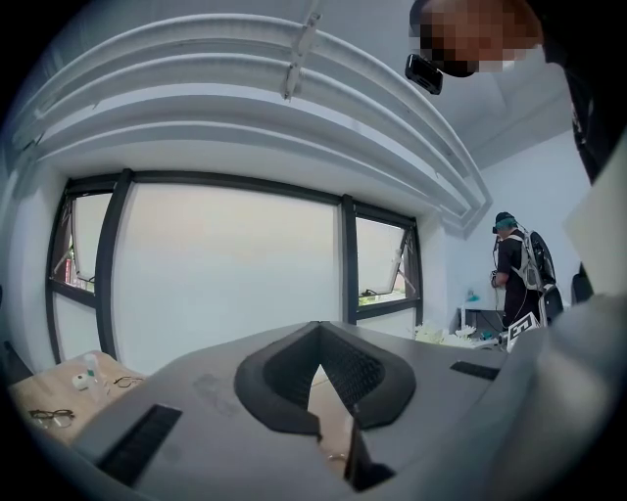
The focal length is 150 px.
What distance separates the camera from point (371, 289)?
1.36 m

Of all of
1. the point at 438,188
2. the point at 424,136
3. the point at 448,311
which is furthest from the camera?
the point at 438,188

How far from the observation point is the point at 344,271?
1012 mm

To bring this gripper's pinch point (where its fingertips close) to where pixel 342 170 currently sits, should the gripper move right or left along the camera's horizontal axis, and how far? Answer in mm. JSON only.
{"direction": "right", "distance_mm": 150}

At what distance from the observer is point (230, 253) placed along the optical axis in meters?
0.81

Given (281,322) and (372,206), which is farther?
(372,206)

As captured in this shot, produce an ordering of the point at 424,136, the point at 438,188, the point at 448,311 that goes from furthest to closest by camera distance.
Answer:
the point at 438,188 > the point at 448,311 > the point at 424,136

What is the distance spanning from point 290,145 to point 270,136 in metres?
0.12

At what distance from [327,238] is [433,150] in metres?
1.03

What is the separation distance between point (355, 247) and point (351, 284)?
0.27 m

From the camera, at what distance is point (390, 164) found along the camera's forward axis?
39.05 inches

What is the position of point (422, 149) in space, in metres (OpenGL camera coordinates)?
(0.730, 0.692, -0.767)

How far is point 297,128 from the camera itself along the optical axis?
0.73m

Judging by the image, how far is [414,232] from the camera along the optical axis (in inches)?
55.94

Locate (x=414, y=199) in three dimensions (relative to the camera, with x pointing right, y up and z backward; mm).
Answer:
(826, 427, -1070)

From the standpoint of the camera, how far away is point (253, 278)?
2.741ft

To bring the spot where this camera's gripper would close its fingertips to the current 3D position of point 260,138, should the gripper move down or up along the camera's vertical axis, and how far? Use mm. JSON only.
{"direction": "up", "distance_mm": 629}

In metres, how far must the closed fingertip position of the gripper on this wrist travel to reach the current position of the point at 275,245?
0.86

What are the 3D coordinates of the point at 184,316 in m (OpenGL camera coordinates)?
(-0.749, -0.381, -0.641)

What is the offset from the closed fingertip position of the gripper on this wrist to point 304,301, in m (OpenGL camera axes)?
(-0.084, -0.284, -0.819)

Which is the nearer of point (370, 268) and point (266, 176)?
point (266, 176)

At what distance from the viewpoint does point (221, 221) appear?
31.92 inches

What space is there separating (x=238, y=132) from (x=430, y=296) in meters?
1.98

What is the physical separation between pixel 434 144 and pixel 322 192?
2.978ft

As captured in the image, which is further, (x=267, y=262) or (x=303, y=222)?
(x=303, y=222)

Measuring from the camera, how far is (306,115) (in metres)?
0.65

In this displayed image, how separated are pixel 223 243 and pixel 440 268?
5.891ft
